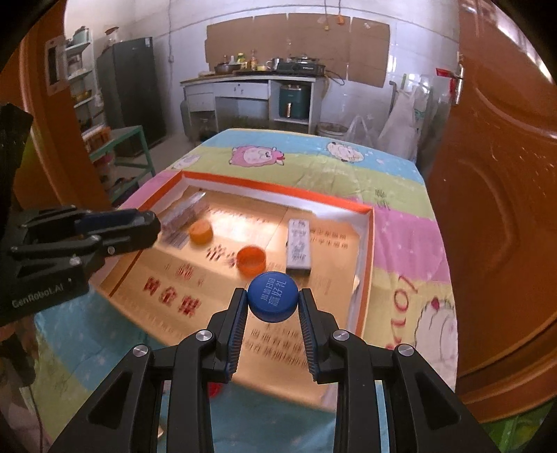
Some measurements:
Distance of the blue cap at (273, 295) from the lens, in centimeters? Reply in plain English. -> The blue cap at (273, 295) sits 12 cm from the camera.
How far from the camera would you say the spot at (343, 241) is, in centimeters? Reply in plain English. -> The spot at (343, 241) appears at a camera distance of 25 cm.
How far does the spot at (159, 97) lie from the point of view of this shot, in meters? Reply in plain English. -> From the lens, the spot at (159, 97) is about 2.00 m away.
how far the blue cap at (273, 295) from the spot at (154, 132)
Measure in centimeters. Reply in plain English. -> distance from the blue cap at (273, 295) to the spot at (154, 132) is roughly 291 cm
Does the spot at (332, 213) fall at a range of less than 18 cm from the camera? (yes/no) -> No.
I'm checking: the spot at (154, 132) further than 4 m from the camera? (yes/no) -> No.
